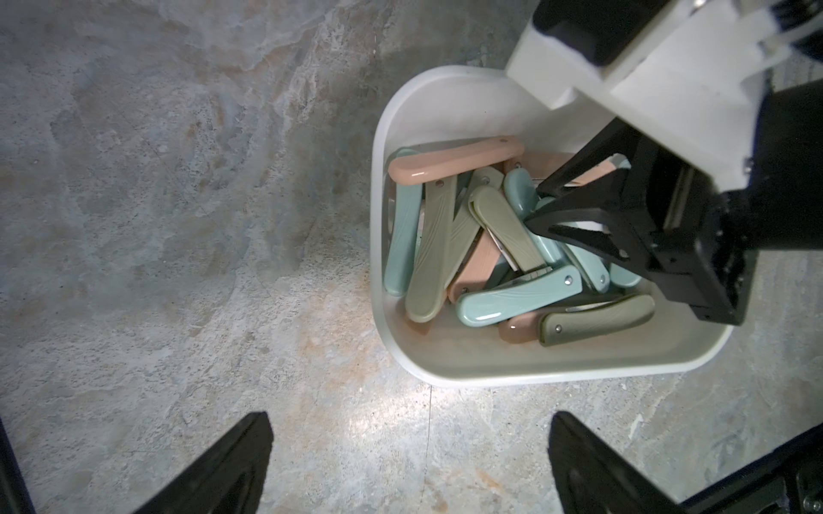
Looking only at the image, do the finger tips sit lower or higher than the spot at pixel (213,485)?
higher

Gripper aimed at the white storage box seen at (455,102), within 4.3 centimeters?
no

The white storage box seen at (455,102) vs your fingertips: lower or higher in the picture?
higher

